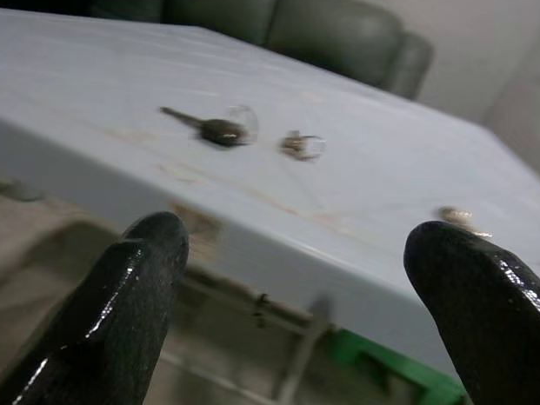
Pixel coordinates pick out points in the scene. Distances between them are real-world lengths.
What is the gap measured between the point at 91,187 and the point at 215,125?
0.361 feet

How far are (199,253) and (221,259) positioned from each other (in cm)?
1.4

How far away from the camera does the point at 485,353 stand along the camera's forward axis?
0.070m

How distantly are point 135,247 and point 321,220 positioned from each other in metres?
0.159

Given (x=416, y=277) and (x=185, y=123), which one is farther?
(x=185, y=123)

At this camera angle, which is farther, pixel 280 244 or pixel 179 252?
pixel 280 244

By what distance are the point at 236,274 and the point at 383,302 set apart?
82mm

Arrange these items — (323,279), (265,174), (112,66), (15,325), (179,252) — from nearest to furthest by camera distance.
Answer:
(179,252)
(323,279)
(265,174)
(112,66)
(15,325)

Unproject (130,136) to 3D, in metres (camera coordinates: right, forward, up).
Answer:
(-0.097, 0.243, 0.045)

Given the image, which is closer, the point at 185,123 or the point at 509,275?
the point at 509,275

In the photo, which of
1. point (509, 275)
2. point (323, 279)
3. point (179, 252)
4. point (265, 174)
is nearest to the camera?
point (509, 275)

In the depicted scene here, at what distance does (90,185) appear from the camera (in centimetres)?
20.9

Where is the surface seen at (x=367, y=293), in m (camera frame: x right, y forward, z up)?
(0.052, 0.186, -0.049)

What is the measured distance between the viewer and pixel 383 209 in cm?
25.9

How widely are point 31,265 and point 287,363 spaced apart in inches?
30.13

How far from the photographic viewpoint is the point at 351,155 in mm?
338

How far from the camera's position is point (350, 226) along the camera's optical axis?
0.735ft

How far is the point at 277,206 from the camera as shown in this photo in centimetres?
22.0

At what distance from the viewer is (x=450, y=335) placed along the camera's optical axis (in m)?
0.081

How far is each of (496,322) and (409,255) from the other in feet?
0.114

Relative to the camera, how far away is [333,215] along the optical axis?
9.06 inches

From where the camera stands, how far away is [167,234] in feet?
0.286

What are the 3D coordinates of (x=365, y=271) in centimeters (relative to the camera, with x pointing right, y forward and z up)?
(5.1, 18.8, -3.7)
